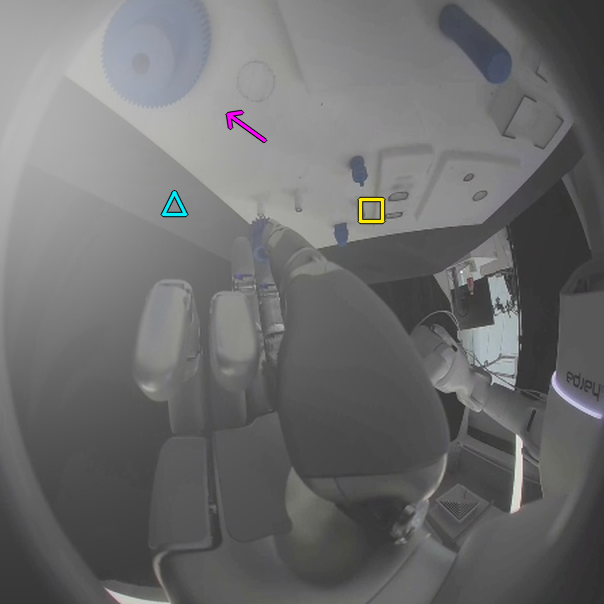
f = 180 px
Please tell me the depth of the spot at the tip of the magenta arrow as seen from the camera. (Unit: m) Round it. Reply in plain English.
Around 0.09 m.
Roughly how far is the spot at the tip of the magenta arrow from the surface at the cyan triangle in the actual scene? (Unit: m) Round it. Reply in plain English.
Roughly 0.11 m in a straight line.
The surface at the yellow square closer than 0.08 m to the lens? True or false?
false
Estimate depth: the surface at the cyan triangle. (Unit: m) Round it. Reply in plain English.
Somewhere near 0.15 m.
